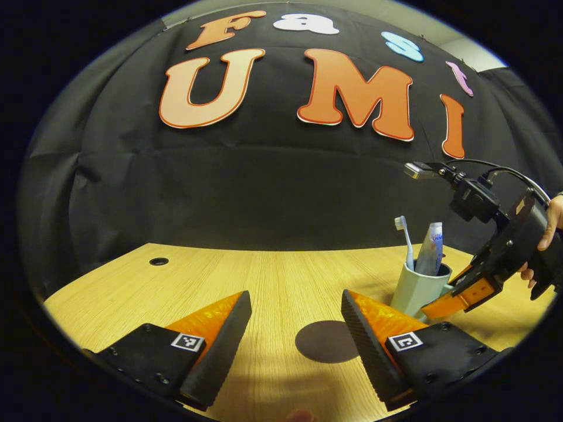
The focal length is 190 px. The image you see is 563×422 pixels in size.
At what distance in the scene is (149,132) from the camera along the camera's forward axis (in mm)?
435

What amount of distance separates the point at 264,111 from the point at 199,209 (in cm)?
36.3

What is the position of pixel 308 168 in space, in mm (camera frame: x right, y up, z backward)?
(71, 132, -494)

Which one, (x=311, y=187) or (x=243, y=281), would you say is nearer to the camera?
(x=243, y=281)

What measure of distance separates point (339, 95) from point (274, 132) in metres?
0.238

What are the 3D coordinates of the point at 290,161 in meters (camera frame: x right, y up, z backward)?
(0.021, 0.151, -0.487)

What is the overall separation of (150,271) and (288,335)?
37.4 centimetres

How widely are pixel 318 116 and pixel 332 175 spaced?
0.644ft

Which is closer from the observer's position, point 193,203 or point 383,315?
point 383,315

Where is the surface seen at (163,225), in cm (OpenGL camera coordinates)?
(-37.7, -5.1, -51.5)

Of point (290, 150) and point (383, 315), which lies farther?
point (290, 150)

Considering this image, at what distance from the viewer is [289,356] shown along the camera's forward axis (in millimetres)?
167

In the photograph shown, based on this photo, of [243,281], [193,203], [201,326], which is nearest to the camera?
[201,326]

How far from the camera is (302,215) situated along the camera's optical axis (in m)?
0.526

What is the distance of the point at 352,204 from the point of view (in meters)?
0.528

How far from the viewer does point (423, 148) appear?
481mm

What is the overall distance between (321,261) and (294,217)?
0.524ft

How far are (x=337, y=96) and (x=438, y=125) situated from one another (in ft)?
1.413

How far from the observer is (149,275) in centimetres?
34.6

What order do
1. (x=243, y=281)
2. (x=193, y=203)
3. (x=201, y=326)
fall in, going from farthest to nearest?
(x=193, y=203) > (x=243, y=281) > (x=201, y=326)

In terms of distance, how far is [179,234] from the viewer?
52.6 centimetres

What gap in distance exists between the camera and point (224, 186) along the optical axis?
1.622 ft

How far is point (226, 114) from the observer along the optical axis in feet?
1.435
